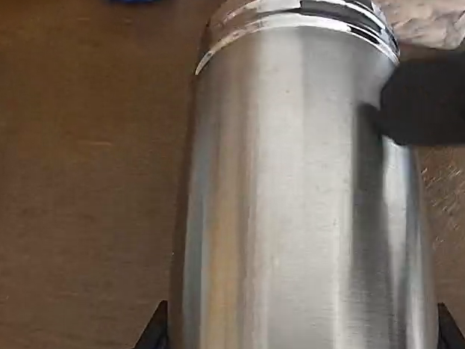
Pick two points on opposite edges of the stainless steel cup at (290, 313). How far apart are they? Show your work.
Real size ≈ 5.5 cm
Edge pixels: (168, 314), (437, 313)
Apparent size = √((437 − 168)² + (314 − 313)²) = 269 px
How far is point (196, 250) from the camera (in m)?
0.088
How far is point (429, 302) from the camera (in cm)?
9.1
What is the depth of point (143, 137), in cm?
20.6
